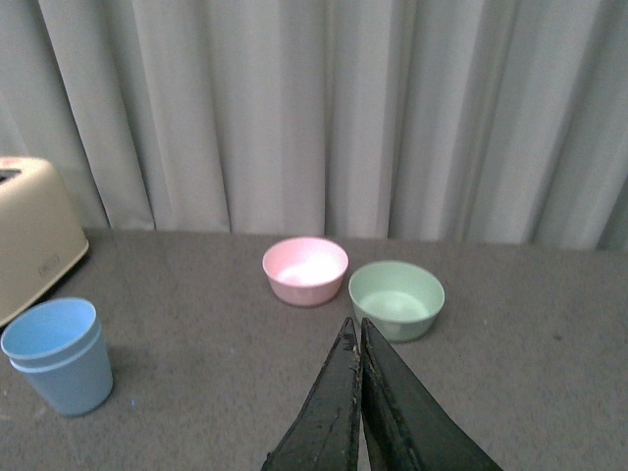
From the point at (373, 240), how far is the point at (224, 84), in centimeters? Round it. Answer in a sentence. Taking depth into account, the point at (373, 240) and the point at (224, 84) are 35 centimeters apart.
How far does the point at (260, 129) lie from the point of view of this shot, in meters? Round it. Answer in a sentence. From where the picture was taken, the point at (260, 129) is about 0.59 meters away.
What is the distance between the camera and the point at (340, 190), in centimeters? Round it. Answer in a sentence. The z-distance from the camera to the point at (340, 190) is 65 centimeters.
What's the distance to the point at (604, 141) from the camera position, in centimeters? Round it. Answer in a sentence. The point at (604, 141) sits 59 centimeters from the camera.
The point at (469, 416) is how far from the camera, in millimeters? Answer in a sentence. Looking through the camera, the point at (469, 416) is about 388 millimeters away.
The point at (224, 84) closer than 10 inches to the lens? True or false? false
